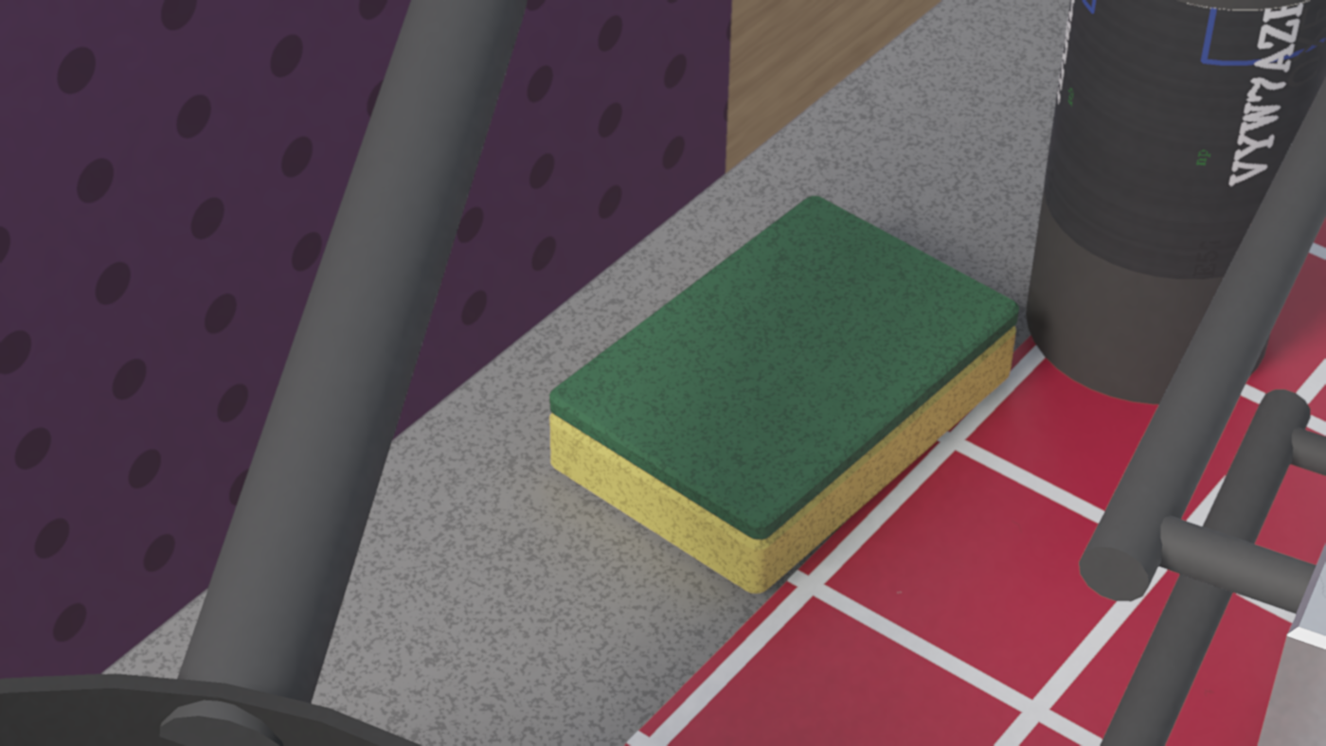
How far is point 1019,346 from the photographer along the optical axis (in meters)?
0.64

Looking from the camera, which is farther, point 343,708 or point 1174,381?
point 343,708

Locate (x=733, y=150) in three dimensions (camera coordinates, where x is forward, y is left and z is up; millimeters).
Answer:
(2169, -59, 185)

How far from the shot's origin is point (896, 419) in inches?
23.27

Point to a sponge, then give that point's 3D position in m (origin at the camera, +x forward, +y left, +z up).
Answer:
(781, 390), at (0.594, -0.027, -0.004)

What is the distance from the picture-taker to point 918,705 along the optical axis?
0.56 meters

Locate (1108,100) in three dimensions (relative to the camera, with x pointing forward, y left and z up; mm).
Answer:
(578, -99, 60)

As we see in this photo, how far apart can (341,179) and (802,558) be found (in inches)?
19.42

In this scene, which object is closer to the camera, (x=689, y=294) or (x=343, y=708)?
(x=343, y=708)

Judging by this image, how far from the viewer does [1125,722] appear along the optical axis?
0.48m

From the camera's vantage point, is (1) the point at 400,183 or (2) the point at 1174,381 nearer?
(2) the point at 1174,381

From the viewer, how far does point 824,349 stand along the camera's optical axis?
0.60m

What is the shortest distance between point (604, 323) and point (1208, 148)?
0.516ft

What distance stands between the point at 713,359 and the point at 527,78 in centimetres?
53.2

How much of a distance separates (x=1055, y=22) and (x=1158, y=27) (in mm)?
188

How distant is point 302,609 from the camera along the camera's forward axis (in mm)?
422

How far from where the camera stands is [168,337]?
993mm

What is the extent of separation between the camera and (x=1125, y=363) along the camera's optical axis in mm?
621
